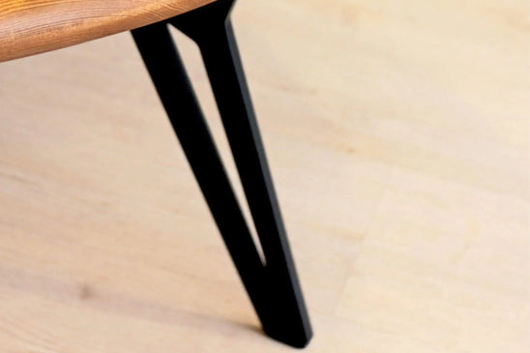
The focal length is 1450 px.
### Taking 0.7m as the threshold, is the black leg joint beyond it from the camera?
Options: No | Yes
Yes

### Next: the spot at pixel <257, 208> or the spot at pixel <174, 208>, which is closer to the camera?
Options: the spot at pixel <174, 208> | the spot at pixel <257, 208>
the spot at pixel <257, 208>

### What's the camera's distance to the spot at pixel <209, 30>?
Options: 2.6m | 1.3m
1.3m

### dist the spot at pixel <174, 208> to the spot at pixel <257, 208>?
Options: 0.3m | 0.5m
0.3m

### How far off is the spot at pixel <386, 131> from whoever took this picture?
Options: 8.8m | 0.8m | 1.8m | 4.0m
1.8m

